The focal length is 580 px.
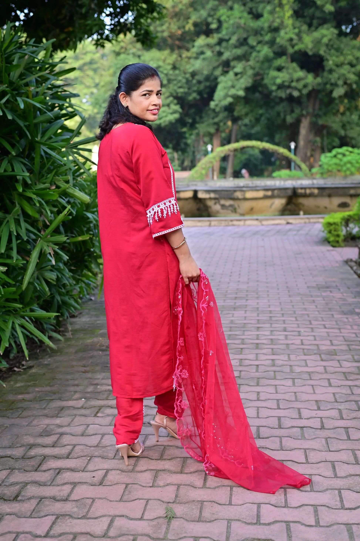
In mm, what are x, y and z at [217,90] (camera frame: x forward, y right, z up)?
(30109, 1939, 9369)

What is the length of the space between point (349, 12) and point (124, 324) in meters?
28.7

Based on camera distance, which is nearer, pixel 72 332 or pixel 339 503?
pixel 339 503

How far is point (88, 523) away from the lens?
2314mm

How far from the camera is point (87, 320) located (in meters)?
5.61

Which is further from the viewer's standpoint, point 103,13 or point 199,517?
point 103,13

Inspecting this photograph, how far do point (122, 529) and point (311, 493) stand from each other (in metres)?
0.83

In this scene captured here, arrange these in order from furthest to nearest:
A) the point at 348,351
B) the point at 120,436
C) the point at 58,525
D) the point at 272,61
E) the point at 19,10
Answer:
the point at 272,61
the point at 19,10
the point at 348,351
the point at 120,436
the point at 58,525

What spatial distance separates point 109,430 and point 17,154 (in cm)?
213

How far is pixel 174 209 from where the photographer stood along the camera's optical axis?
2.58m

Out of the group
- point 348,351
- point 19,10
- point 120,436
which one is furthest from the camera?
point 19,10

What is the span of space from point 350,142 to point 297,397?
2945cm

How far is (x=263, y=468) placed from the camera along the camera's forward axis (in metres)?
2.64

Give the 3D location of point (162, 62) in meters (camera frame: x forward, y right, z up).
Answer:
(32.75, -0.99, 11.79)

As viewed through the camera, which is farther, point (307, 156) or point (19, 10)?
point (307, 156)

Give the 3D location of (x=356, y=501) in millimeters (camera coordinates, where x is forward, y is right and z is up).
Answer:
(2404, 731, -959)

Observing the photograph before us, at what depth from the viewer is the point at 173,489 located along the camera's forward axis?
8.38 feet

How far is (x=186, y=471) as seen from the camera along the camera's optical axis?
2729mm

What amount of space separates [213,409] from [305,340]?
230 cm

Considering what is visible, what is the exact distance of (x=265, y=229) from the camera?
42.1 feet

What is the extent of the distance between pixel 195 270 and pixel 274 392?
1385 mm

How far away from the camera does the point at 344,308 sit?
19.0 feet

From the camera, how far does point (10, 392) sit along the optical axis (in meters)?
3.82
